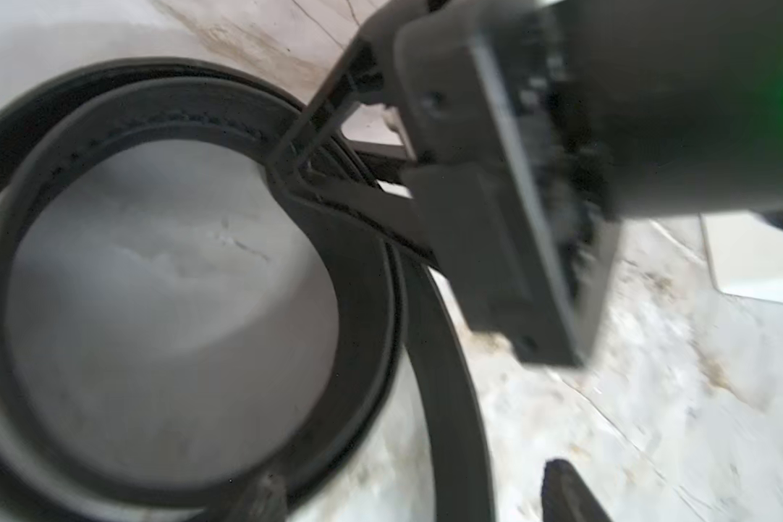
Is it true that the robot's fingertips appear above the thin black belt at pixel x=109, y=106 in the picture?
No.
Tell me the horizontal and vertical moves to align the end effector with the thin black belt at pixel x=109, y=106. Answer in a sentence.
For a straight-on approach to the thin black belt at pixel x=109, y=106, shift the end effector 7.9 cm left and 5.3 cm up.
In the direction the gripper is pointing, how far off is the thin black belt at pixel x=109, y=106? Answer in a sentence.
Projected onto the approach axis, the distance from the fingertips to the thin black belt at pixel x=109, y=106 comes to 7.1 cm.
